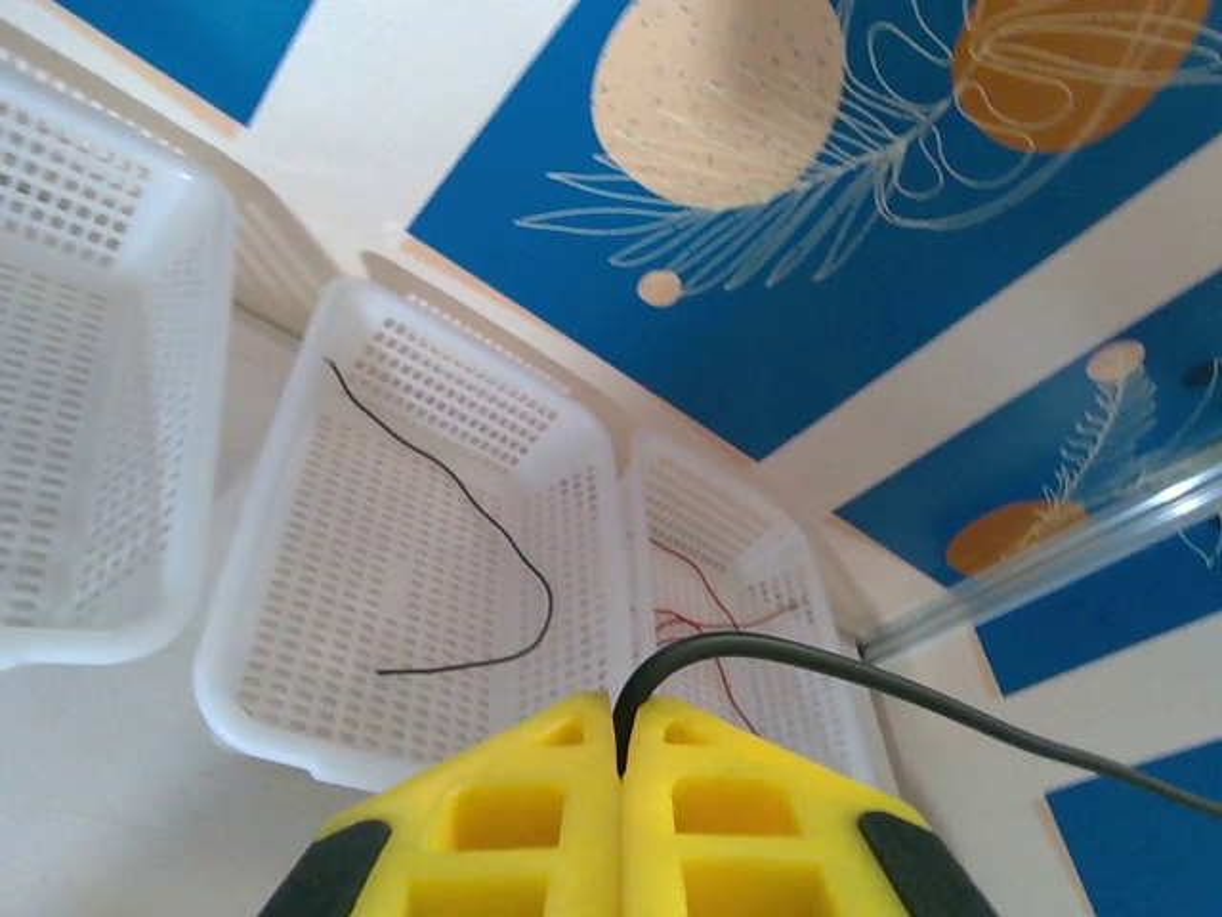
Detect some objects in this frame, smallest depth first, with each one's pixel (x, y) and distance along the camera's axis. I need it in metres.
- white plastic basket: [117, 249], 0.500 m
- white plastic basket: [352, 554], 0.525 m
- white plastic basket: [695, 530], 0.784 m

